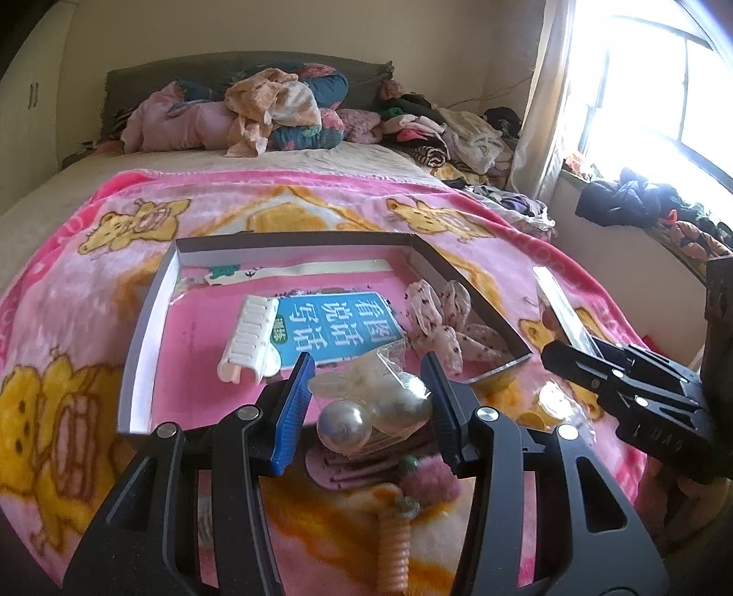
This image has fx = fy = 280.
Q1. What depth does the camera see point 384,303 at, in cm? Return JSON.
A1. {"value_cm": 28.6}

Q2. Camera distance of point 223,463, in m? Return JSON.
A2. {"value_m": 0.054}

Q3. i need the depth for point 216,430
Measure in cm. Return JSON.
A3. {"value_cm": 6.5}

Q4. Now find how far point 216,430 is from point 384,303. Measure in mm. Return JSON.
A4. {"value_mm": 231}

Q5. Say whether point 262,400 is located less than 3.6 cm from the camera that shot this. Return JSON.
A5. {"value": false}

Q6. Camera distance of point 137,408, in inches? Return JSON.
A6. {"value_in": 4.7}

